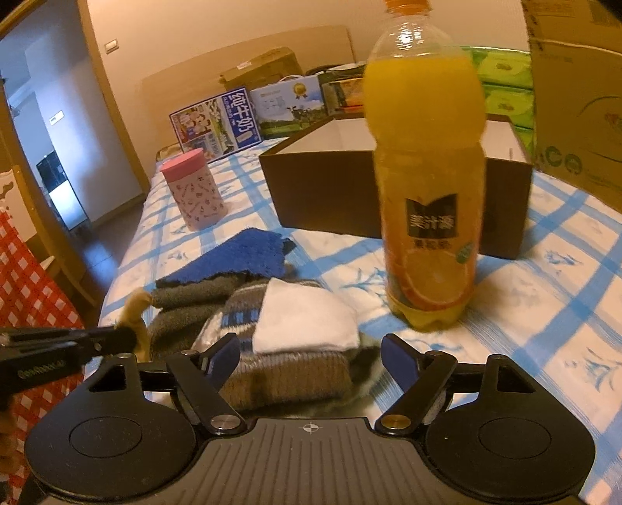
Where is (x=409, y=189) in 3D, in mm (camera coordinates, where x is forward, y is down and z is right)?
(179, -51, 65)

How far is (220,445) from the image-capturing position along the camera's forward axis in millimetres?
52

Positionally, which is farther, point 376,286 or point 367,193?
point 367,193

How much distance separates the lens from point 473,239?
19.3cm

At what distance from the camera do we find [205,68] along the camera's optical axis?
4.292ft

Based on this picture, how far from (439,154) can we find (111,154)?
3029 millimetres

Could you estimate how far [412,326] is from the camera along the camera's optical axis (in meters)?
0.254

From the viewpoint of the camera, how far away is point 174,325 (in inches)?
10.27

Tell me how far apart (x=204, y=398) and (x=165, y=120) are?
5.868 ft

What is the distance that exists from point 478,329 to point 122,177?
308.4 centimetres

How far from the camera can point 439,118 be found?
143 millimetres

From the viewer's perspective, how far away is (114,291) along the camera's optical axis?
1.387 ft

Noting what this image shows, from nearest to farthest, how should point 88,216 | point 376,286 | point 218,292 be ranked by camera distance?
point 218,292 < point 376,286 < point 88,216

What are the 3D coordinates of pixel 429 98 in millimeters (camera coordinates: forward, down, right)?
(138, -99, 69)

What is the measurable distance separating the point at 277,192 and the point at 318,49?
1686mm

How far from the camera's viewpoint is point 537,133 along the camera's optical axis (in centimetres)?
39.2

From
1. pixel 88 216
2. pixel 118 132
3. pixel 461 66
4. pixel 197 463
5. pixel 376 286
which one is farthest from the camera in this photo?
pixel 88 216

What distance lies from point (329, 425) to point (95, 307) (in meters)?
1.717

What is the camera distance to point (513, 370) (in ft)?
0.246

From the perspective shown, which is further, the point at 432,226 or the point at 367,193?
the point at 367,193

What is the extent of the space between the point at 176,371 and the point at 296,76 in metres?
1.033

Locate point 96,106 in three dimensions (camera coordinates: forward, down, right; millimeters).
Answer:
(1856, -1526, -2021)

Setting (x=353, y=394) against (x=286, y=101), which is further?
(x=286, y=101)
